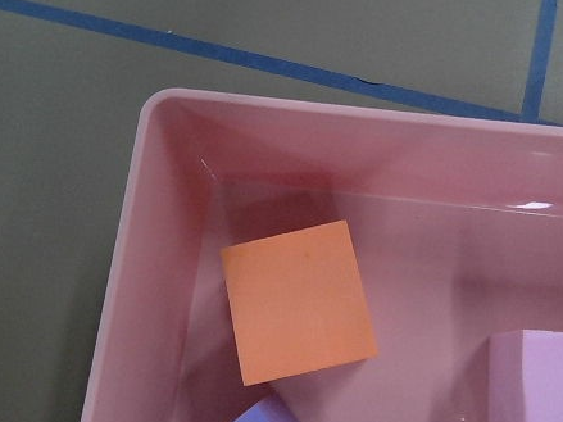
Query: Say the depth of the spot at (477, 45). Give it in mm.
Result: Approximately 358 millimeters.
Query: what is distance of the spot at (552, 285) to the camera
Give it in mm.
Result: The spot at (552, 285) sits about 320 millimeters away.
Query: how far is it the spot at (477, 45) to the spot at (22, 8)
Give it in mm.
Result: Close to 292 millimeters.
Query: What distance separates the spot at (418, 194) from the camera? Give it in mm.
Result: Its depth is about 330 millimeters.
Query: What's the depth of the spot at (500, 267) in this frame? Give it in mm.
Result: The camera is 324 millimeters from the spot at (500, 267).
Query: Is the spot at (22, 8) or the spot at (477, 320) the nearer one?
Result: The spot at (477, 320) is the nearer one.
